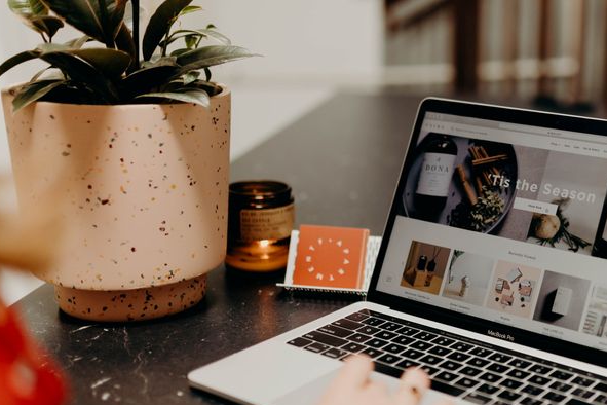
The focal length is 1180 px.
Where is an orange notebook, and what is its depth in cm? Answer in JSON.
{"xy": [331, 257], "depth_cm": 107.5}
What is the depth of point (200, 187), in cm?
97.1
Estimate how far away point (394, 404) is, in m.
0.79
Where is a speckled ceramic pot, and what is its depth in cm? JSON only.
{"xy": [126, 199], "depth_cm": 93.4}
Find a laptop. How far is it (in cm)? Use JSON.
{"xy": [513, 287], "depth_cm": 95.5}
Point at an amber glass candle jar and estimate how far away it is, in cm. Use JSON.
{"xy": [259, 225], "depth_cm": 109.6}
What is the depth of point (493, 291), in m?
0.96
